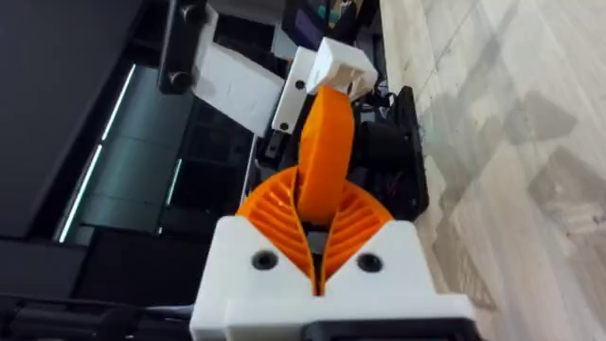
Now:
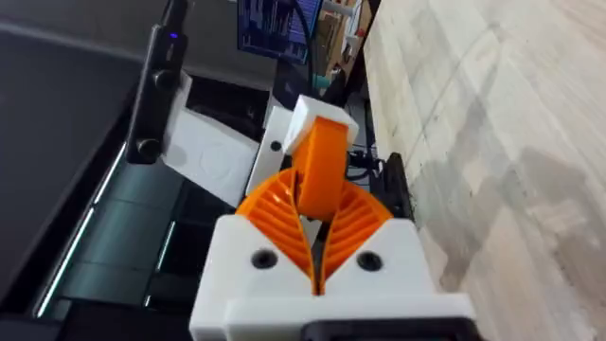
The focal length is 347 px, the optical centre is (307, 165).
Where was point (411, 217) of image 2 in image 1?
[419, 146]
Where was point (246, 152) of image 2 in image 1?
[271, 87]
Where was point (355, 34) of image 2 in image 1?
out of view
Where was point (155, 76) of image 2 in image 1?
[184, 11]
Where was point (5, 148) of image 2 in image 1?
[9, 83]
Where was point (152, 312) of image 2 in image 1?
[167, 239]
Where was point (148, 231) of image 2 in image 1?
[157, 167]
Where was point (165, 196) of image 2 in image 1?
[171, 133]
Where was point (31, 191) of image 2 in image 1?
[41, 127]
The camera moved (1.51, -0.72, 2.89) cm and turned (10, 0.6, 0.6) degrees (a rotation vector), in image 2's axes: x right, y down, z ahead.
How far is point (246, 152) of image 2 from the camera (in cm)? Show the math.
Match in image 1: (271, 87)
Lens distortion: small
Corrected for the turn = (271, 87) rotated by (-10, -0.6, -0.6) degrees = (268, 149)
Parallax in x = 268 - 246 = 22 px
Pixels from centre = 268 - 307 = -39 px
Depth = (focal length * move right - pixels from centre * move ahead) / parallax = (347 * 1.51 - (-39) * 2.89) / 22 = (523.97 - (-112.71)) / 22 = 636.68 / 22 = 28.9 cm
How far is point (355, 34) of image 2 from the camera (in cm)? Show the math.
Match in image 1: out of view, so can't triangulate
Depth by eye ~ 143.1 cm
